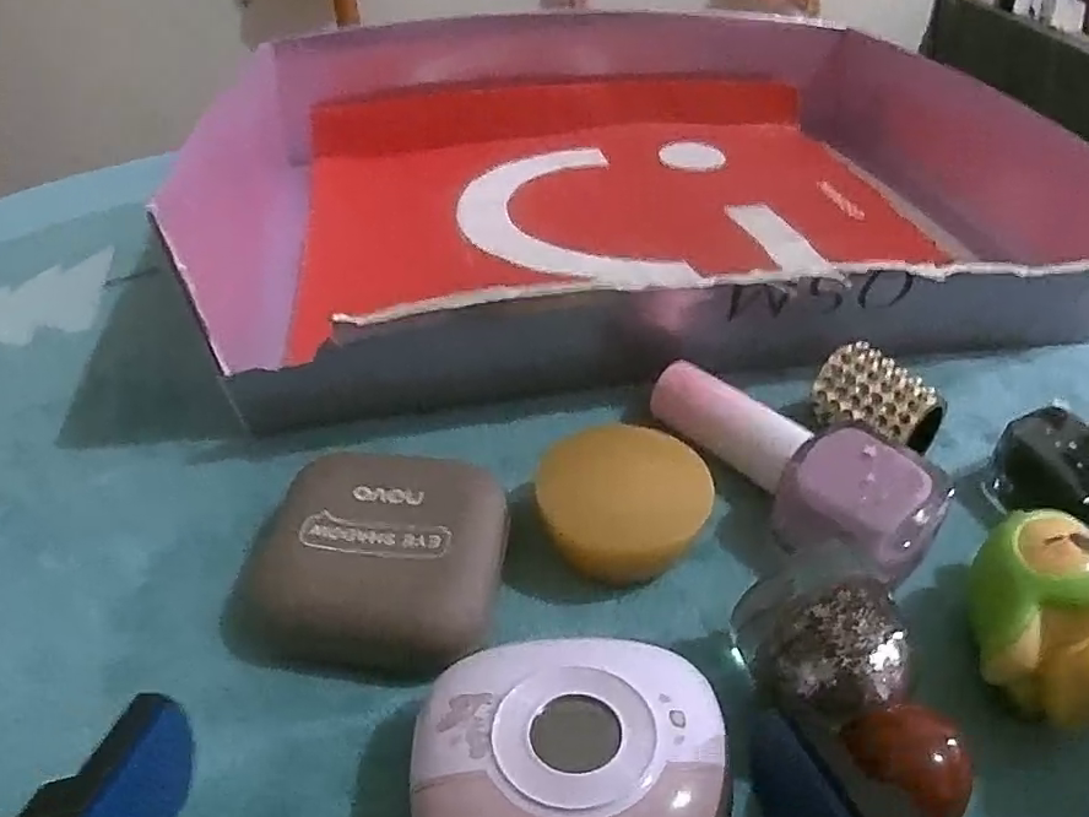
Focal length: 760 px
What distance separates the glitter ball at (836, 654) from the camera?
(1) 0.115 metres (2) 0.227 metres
1
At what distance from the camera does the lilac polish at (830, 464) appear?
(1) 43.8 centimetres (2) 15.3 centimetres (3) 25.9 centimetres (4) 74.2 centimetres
2
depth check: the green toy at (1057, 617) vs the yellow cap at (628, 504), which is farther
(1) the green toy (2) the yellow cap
2
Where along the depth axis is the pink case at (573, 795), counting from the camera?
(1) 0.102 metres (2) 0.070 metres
1
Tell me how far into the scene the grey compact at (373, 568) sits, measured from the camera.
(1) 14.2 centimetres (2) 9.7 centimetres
1
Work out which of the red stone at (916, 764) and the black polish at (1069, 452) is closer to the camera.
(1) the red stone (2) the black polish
1
